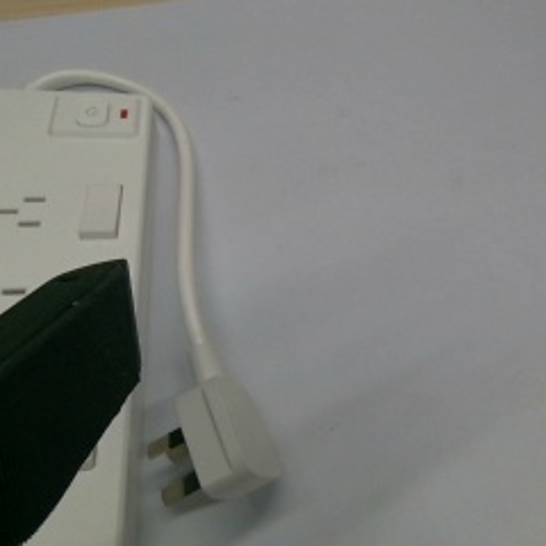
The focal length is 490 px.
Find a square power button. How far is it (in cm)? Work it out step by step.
Location: (92, 114)
Edges: (53, 116), (137, 116)
Apparent span = 137 − 53 = 84 px
Physical span ≈ 3.7 cm
Distance from the camera = focal length × physical span / apparent span = 490 × 3.7 / 84 = 21.6 cm
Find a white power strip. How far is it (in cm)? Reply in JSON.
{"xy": [28, 203], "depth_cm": 19.8}
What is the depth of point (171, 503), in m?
0.168
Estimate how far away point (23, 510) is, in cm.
6.2
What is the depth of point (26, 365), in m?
0.063
